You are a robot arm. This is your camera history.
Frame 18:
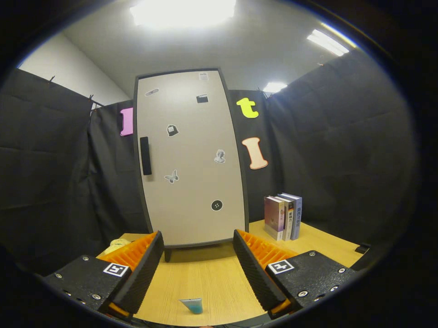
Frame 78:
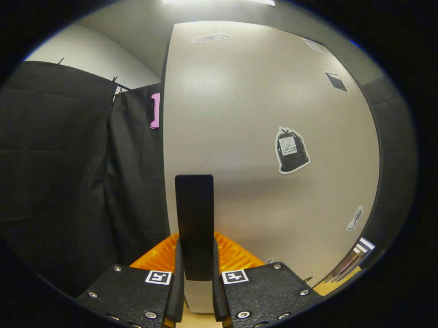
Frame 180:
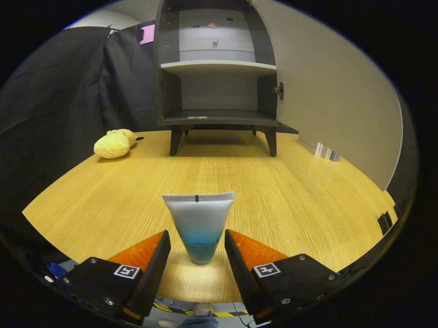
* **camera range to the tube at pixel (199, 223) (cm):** 10.1
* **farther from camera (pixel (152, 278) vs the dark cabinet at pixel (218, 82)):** dark cabinet at pixel (218, 82)
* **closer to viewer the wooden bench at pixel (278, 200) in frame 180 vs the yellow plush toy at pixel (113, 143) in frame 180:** wooden bench
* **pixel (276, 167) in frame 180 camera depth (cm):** 38.4
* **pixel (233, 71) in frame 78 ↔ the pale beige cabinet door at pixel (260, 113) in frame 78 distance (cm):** 6.1
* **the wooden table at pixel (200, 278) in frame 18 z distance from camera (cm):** 36.4
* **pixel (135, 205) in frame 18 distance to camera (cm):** 95.5
